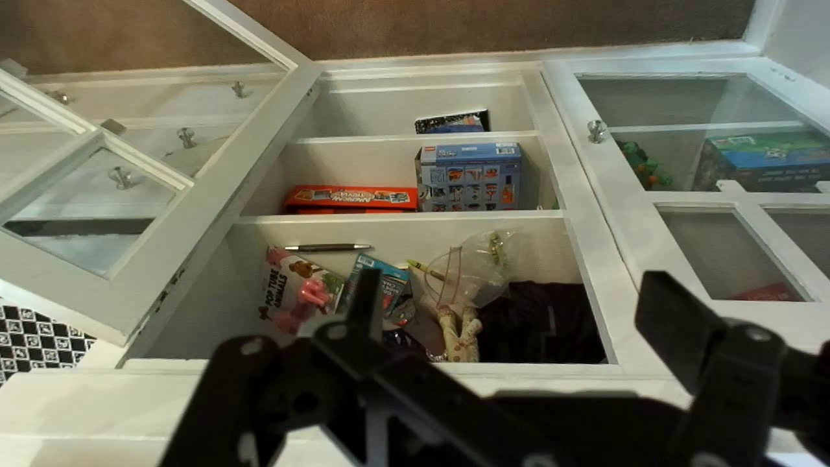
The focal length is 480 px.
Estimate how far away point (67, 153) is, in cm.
57.8
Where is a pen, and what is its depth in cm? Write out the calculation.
Pixel: (327, 247)
Edge pixels: (284, 248), (371, 248)
Apparent span = 371 − 284 = 87 px
Physical span ≈ 14.0 cm
Distance from the camera = focal length × physical span / apparent span = 480 × 14.0 / 87 = 77.2 cm
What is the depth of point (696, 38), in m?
1.187
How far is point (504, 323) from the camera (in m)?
0.727
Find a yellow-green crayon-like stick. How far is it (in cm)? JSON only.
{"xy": [416, 264], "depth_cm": 75.8}
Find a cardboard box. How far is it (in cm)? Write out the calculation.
Pixel: (468, 172)
Edge pixels: (418, 178), (520, 176)
Apparent span = √((520 − 418)² + (178 − 176)²) = 102 px
Physical span ≈ 19.6 cm
Distance from the camera = focal length × physical span / apparent span = 480 × 19.6 / 102 = 92.2 cm
